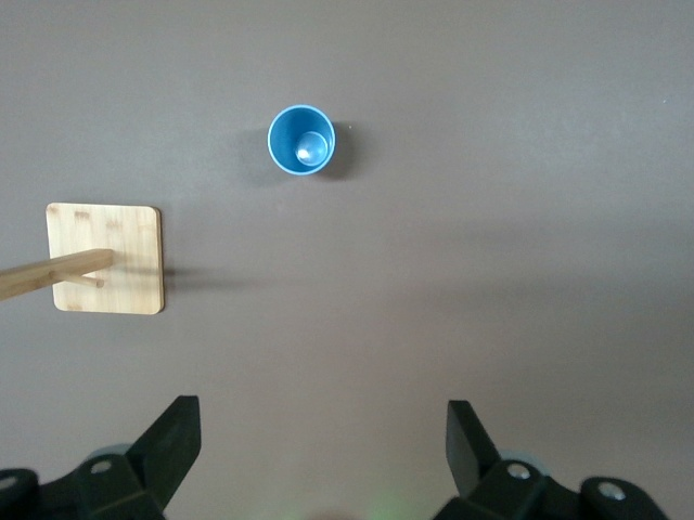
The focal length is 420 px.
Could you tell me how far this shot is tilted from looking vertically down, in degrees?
9

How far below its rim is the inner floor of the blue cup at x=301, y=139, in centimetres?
8.8

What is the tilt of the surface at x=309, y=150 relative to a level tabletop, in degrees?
4

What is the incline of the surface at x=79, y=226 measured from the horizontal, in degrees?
0

